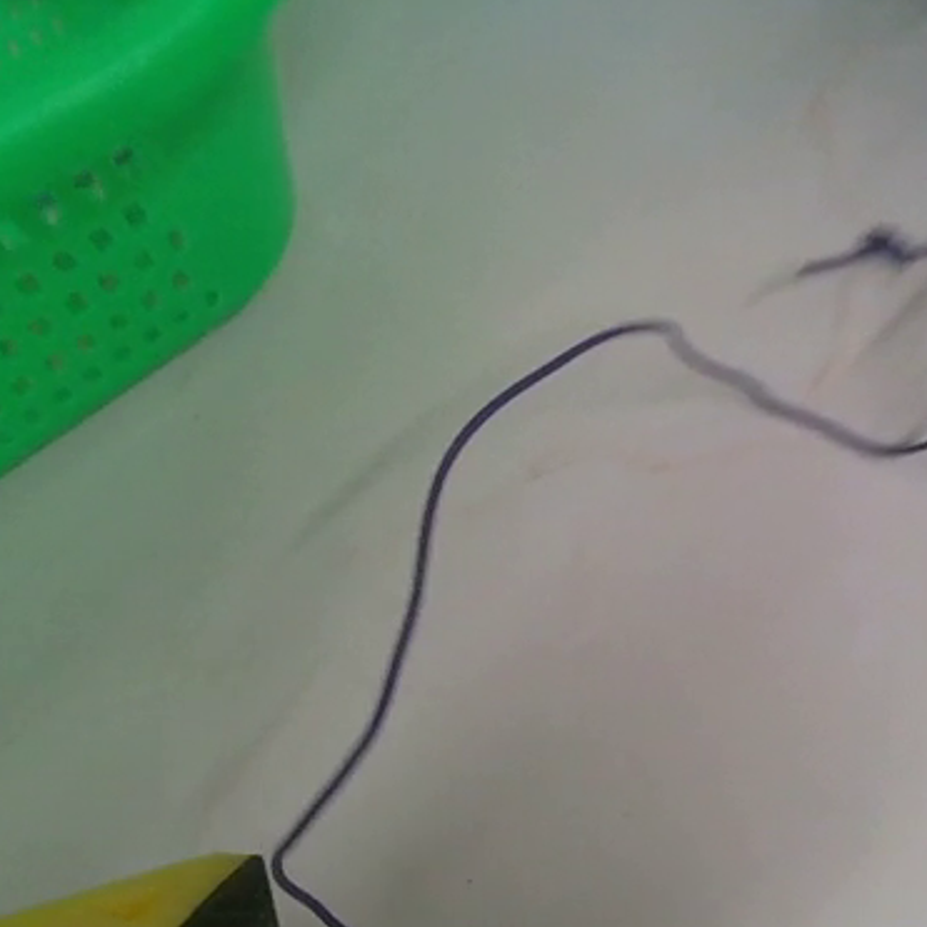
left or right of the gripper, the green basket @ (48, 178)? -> Left for the green basket @ (48, 178).
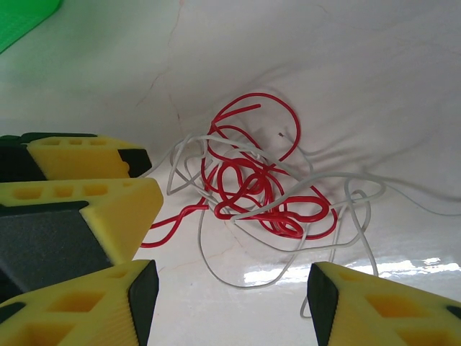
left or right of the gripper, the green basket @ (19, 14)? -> Left for the green basket @ (19, 14).
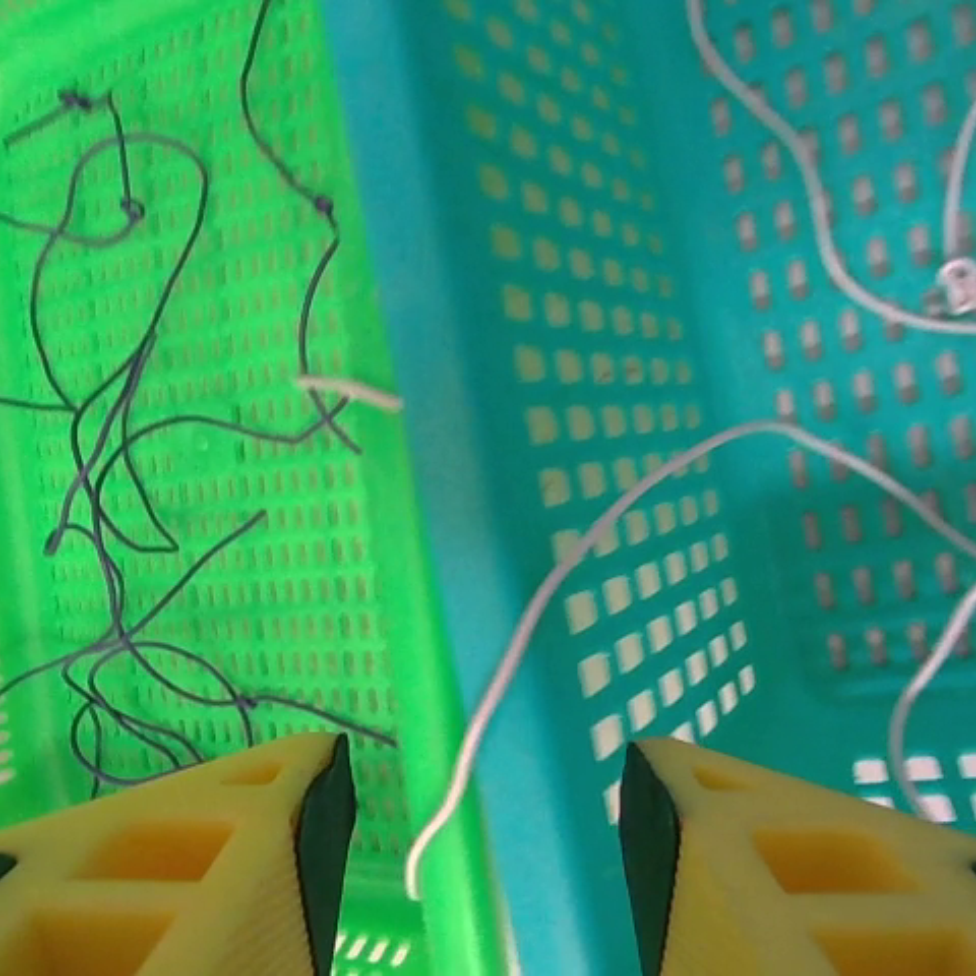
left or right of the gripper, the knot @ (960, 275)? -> Right for the knot @ (960, 275).
